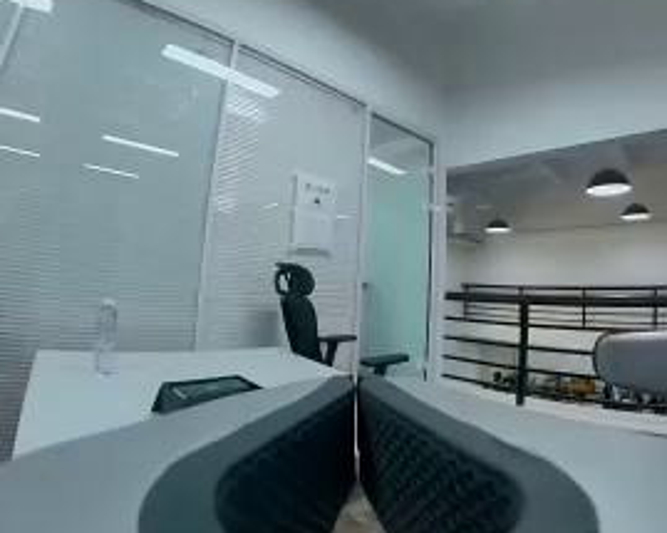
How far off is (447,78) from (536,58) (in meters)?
0.91

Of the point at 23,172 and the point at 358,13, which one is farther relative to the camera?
the point at 358,13

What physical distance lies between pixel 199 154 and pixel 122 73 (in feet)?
1.78

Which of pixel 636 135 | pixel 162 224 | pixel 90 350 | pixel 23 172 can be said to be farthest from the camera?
pixel 636 135

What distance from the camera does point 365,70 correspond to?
2541 mm

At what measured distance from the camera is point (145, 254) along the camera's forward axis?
1.63 meters

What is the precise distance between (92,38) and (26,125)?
513 millimetres

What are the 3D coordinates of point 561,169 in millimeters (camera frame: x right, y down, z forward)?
(3566, -1420, 5113)

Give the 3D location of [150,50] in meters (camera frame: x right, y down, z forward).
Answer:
(-0.921, -1.025, 1.546)

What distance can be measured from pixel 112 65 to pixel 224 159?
2.355 feet

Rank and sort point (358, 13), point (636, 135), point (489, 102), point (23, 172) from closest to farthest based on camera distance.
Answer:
1. point (23, 172)
2. point (636, 135)
3. point (358, 13)
4. point (489, 102)

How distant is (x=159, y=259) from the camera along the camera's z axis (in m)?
1.67

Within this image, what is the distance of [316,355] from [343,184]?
1.19m

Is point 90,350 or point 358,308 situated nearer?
point 90,350

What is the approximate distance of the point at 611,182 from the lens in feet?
11.07

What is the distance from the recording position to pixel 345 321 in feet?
8.06

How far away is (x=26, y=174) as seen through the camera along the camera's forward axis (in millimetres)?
1268

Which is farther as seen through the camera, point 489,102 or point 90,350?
point 489,102

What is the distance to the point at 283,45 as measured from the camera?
2.07 m

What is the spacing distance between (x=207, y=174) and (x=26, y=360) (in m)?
1.17

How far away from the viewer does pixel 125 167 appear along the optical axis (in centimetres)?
153.8

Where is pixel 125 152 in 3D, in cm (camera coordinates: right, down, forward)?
(-95.4, -49.0, 153.3)

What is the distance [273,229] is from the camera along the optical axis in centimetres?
208.0
